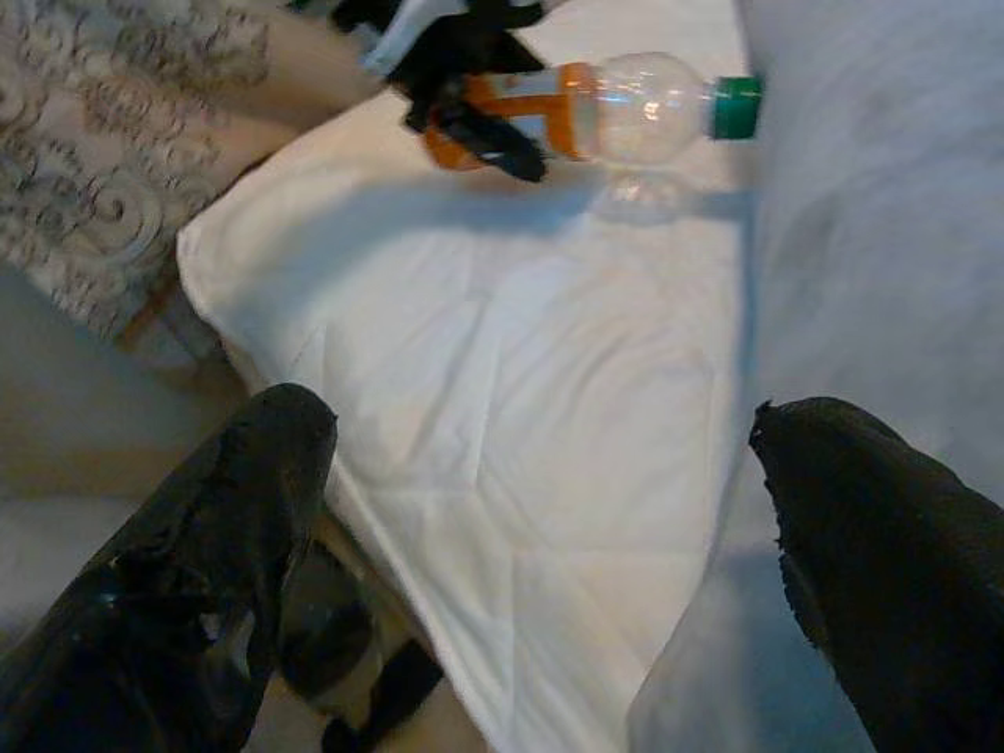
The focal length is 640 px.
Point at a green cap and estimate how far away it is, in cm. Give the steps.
Position in the image: (733, 107)
Edge pixels: (734, 140), (737, 77)
Apparent size = sqrt((737 - 734)^2 + (140 - 77)^2) = 63 px
Physical size: about 2.7 cm
Distance = focal length * physical size / apparent size = 640 * 2.7 / 63 = 27.4 cm
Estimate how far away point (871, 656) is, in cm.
7.3
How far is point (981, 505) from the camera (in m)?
0.067
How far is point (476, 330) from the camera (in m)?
0.328
